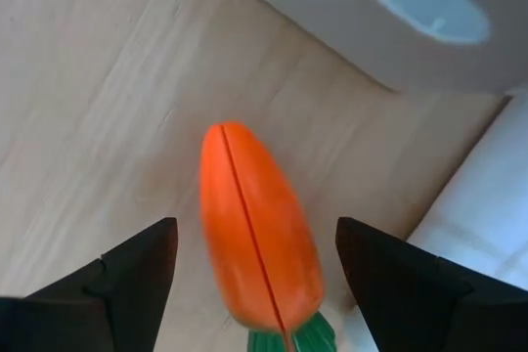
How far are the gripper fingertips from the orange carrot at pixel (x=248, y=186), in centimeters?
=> 1.9 centimeters from the fingertips.
